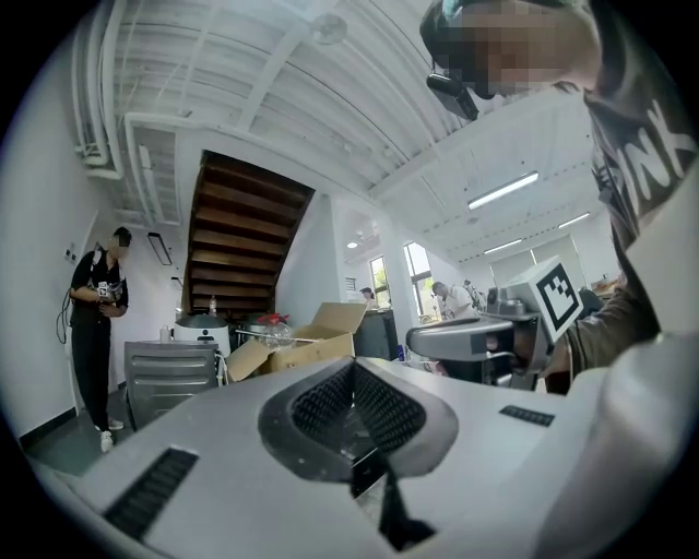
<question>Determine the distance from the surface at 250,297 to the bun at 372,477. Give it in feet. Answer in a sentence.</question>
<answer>This photo doesn't show any bun.</answer>
<question>Of the open cardboard box at 301,351 and the surface at 438,164, which lies nearer to the camera? Tell me briefly.</question>
<answer>Going with the open cardboard box at 301,351.</answer>
<question>Find the distance between the dark staircase at 240,240 and the camera. Give it in feet. Answer in a sentence.</question>
<answer>It's about 5.9 feet away.</answer>
<question>Depth estimate for the surface at 358,306, please. Give it in feet. Tell me briefly.</question>
<answer>4.3 feet from the camera.</answer>
